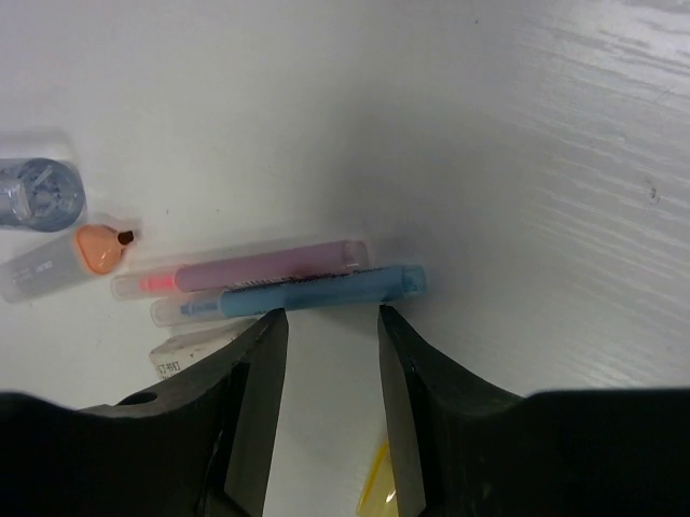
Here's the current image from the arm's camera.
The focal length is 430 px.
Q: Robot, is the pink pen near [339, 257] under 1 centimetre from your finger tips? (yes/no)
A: no
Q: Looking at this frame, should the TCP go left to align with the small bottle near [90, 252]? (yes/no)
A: yes
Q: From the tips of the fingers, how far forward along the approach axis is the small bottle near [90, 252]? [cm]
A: 4.0 centimetres
